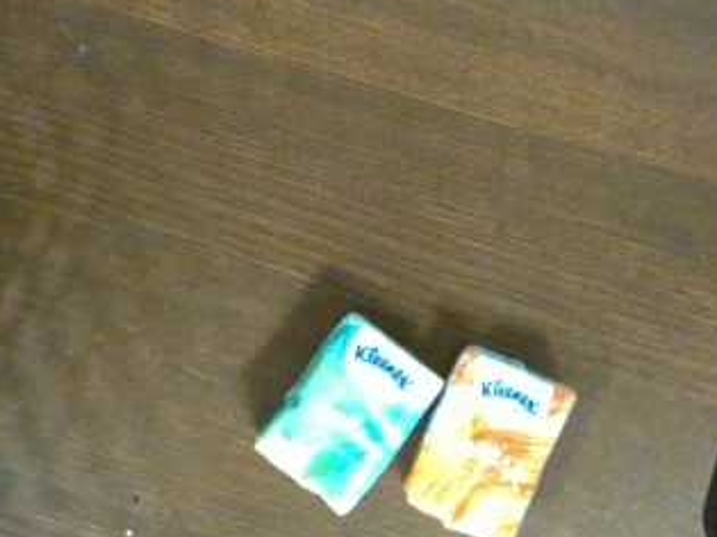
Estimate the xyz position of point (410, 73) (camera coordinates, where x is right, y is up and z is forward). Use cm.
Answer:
(2.6, 9.7, 36.4)

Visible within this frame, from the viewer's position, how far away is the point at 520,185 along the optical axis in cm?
36.1

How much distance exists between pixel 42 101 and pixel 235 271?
134 mm

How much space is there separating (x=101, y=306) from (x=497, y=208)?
0.202 metres

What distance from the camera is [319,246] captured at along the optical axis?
1.195 ft

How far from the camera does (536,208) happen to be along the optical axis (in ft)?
1.183

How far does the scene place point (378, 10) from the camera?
0.366 meters

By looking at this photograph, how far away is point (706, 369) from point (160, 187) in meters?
0.280

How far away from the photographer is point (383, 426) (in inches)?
13.05

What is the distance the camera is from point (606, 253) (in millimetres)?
359

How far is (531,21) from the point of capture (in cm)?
36.3

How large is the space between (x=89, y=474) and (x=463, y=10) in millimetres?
295

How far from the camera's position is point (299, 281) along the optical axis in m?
0.364

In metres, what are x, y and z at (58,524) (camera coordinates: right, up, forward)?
(-0.148, -0.125, 0.366)

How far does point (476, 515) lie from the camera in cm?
33.3

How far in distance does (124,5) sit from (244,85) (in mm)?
77

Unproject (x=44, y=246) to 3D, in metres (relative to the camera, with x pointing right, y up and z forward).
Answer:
(-0.159, 0.011, 0.370)

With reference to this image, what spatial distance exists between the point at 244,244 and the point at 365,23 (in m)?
0.126
